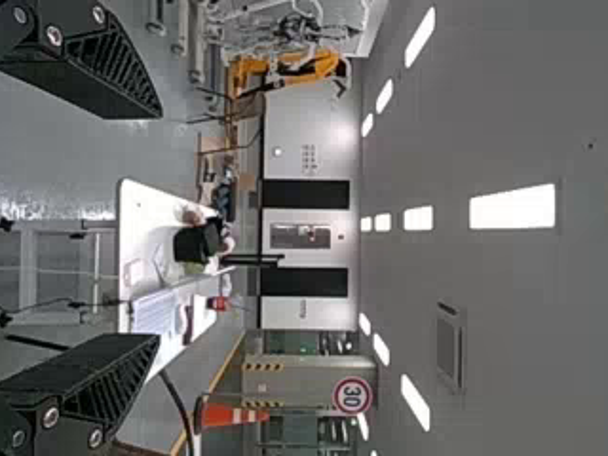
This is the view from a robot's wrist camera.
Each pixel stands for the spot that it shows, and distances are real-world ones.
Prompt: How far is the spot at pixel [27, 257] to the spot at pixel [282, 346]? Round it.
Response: About 8.6 m

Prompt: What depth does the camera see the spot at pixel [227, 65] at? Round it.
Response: About 5.5 m

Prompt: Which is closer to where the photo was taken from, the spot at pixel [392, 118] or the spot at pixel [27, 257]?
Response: The spot at pixel [27, 257]

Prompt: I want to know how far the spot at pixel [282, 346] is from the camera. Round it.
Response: About 9.3 m

